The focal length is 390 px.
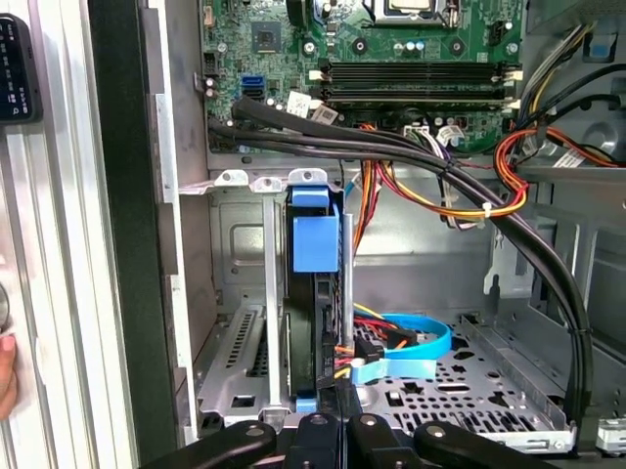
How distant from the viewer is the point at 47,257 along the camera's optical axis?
33.7cm

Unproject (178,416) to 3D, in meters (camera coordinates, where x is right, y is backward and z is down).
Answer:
(-0.063, -0.180, 0.083)

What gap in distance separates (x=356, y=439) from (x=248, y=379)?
0.14 meters

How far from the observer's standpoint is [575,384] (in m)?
0.21

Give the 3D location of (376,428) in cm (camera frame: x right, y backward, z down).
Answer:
(1.7, -10.7, 5.2)

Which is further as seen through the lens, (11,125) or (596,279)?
(11,125)

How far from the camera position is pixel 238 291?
0.34 meters

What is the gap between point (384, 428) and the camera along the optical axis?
10.7cm

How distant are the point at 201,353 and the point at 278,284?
0.436ft

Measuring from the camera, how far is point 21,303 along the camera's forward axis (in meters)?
0.35

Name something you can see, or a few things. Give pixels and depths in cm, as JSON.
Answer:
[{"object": "disk", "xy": [314, 245], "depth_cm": 17.8}]

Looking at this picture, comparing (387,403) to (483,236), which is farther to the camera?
(483,236)

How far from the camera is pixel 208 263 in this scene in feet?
1.04

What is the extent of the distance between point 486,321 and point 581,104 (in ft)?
0.66

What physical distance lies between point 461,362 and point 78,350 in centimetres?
33.2

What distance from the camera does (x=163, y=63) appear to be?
15.4cm

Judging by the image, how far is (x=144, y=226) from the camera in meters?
0.16

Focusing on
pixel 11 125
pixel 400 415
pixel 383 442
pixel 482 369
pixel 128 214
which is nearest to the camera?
pixel 383 442
